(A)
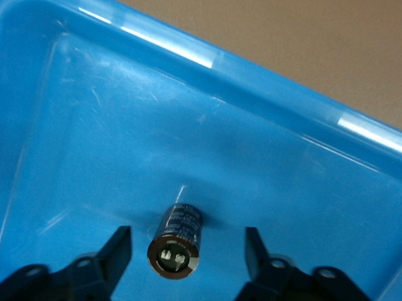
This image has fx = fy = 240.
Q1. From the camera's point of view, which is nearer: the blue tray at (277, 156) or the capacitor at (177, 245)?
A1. Looks like the capacitor.

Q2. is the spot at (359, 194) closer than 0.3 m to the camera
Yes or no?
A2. yes

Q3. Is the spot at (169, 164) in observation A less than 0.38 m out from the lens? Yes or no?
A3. yes

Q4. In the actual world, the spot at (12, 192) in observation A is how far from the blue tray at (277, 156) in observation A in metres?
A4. Roughly 0.196 m.

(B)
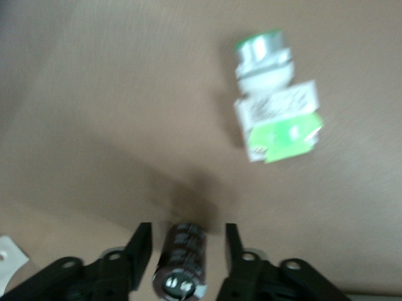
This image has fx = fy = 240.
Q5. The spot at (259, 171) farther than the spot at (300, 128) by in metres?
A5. About 0.040 m.

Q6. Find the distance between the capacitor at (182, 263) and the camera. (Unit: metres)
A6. The capacitor at (182, 263) sits about 0.133 m away.

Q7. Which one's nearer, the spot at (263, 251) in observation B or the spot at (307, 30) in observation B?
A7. The spot at (307, 30) in observation B is closer.

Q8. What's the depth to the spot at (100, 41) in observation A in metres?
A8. 0.148 m from the camera.

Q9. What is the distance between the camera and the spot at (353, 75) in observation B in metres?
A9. The spot at (353, 75) in observation B sits about 0.143 m away.

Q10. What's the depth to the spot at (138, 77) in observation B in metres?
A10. Approximately 0.146 m.

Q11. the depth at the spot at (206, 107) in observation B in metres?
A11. 0.150 m.

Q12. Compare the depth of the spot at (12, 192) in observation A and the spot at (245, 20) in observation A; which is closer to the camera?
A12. The spot at (245, 20) in observation A is closer.

